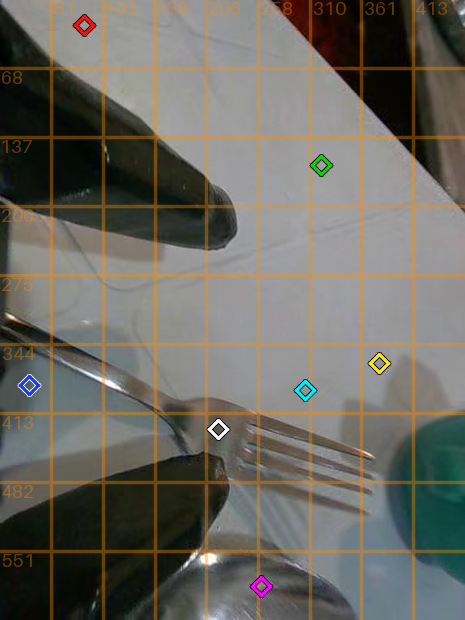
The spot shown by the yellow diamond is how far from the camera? approx. 21.3 cm
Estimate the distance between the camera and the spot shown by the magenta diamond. approx. 12.3 cm
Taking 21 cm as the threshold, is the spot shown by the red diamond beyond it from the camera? no
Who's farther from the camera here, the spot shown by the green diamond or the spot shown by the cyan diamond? the spot shown by the green diamond
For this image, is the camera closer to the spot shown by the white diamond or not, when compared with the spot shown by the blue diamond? no
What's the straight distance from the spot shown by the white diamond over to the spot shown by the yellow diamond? approx. 11.6 cm
